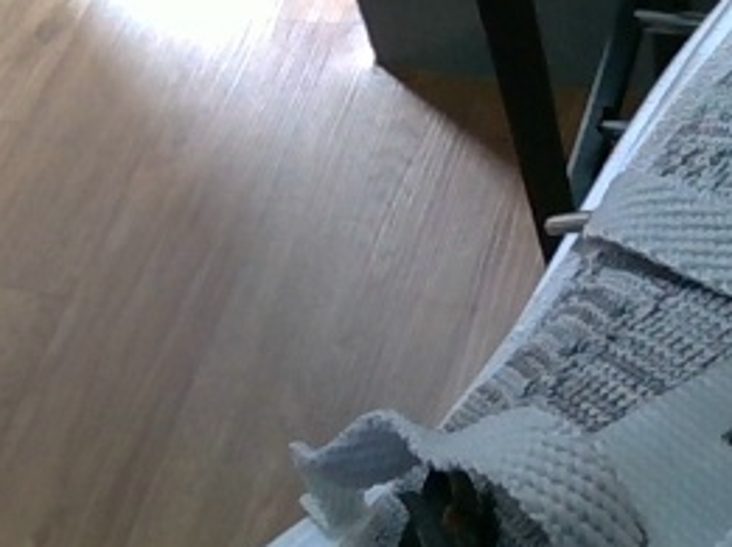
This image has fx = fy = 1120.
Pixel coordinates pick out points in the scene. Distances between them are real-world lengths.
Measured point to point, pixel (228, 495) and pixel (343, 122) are 11.3 in apart.
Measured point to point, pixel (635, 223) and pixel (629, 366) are 0.7 in apart.
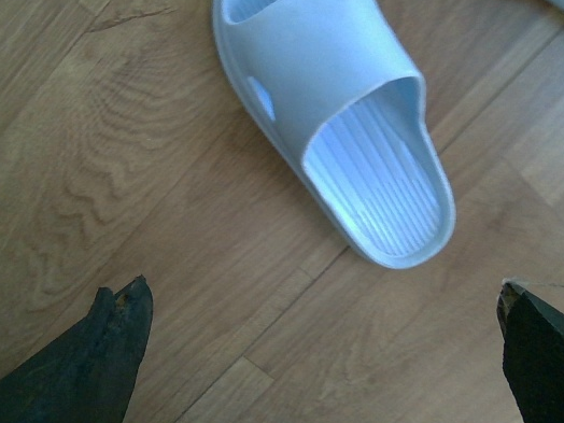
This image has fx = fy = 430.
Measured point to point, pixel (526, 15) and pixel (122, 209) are 12.5 in apart.
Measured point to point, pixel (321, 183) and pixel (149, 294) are 7.6 in apart.
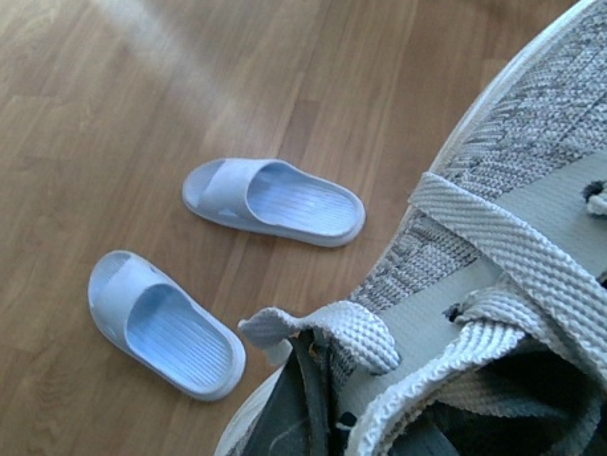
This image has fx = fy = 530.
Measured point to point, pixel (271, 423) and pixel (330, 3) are 35.4 in apart.
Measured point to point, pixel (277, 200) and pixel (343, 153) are 4.7 in apart.
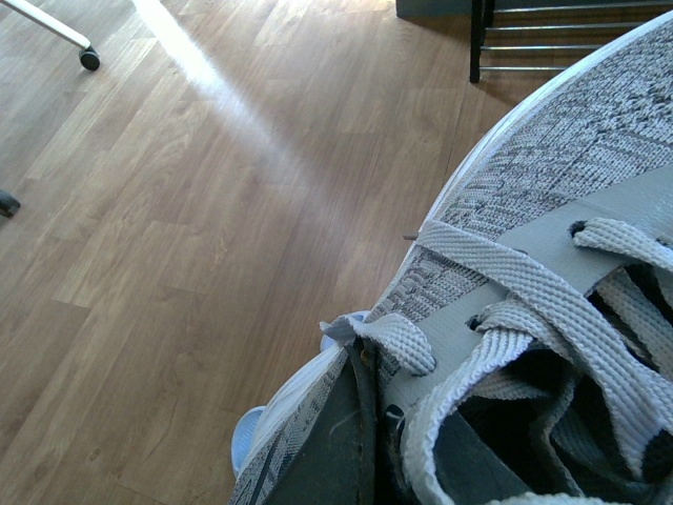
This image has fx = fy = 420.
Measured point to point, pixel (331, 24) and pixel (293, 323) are 31.4 in apart.
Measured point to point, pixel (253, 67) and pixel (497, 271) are 42.5 in apart.
